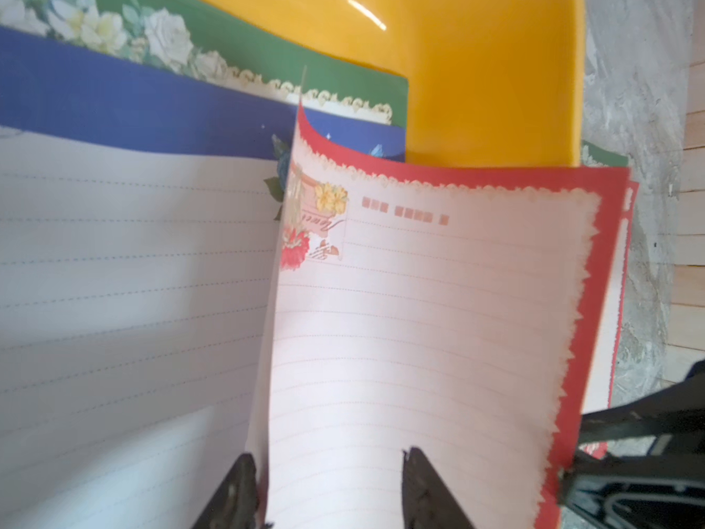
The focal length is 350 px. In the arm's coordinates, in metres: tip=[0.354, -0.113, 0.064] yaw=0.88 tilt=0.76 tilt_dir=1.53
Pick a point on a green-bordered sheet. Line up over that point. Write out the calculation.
Green-bordered sheet: at (163, 12)
Going straight down, the gripper lands at: (267, 413)
Offset right in the image ≈ -0.032 m
Offset up in the image ≈ 0.116 m
Image right, in the arm's axes = (cos(yaw), sin(yaw)) = (cos(0.88), sin(0.88)) = (0.637, 0.771)
Image up, in the arm's axes = (-sin(yaw), cos(yaw)) = (-0.771, 0.637)
Move = offset right * image right + offset up * image up = -0.032 * (0.637, 0.771) + 0.116 * (-0.771, 0.637) = (-0.110, 0.049) m
Goal = tip + move = (0.354, -0.113) + (-0.110, 0.049) = (0.244, -0.064) m
Distance to move = sqrt((-0.110)^2 + 0.049^2) = 0.120 m
Lined up before moving (within 0.02 m)? 0.120 >= 0.02, so no
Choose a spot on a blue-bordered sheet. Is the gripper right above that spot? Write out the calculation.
Blue-bordered sheet: at (54, 269)
Going straight down, the gripper lands at: (267, 413)
Offset right in the image ≈ -0.058 m
Offset up in the image ≈ 0.050 m
Image right, in the arm's axes = (cos(yaw), sin(yaw)) = (cos(0.88), sin(0.88)) = (0.637, 0.771)
Image up, in the arm's axes = (-sin(yaw), cos(yaw)) = (-0.771, 0.637)
Move = offset right * image right + offset up * image up = -0.058 * (0.637, 0.771) + 0.050 * (-0.771, 0.637) = (-0.075, -0.013) m
Goal = tip + move = (0.354, -0.113) + (-0.075, -0.013) = (0.279, -0.126) m
Distance to move = sqrt((-0.075)^2 + (-0.013)^2) = 0.076 m
Lined up (within 0.02 m)? 0.076 >= 0.02, so no
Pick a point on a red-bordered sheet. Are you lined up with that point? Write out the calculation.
Red-bordered sheet: at (408, 324)
Going straight down, the gripper lands at: (267, 413)
Offset right in the image ≈ 0.056 m
Offset up in the image ≈ 0.025 m
Image right, in the arm's axes = (cos(yaw), sin(yaw)) = (cos(0.88), sin(0.88)) = (0.637, 0.771)
Image up, in the arm's axes = (-sin(yaw), cos(yaw)) = (-0.771, 0.637)
Move = offset right * image right + offset up * image up = 0.056 * (0.637, 0.771) + 0.025 * (-0.771, 0.637) = (0.016, 0.059) m
Goal = tip + move = (0.354, -0.113) + (0.016, 0.059) = (0.370, -0.054) m
Distance to move = sqrt(0.016^2 + 0.059^2) = 0.061 m
Lined up (within 0.02 m)? 0.061 >= 0.02, so no
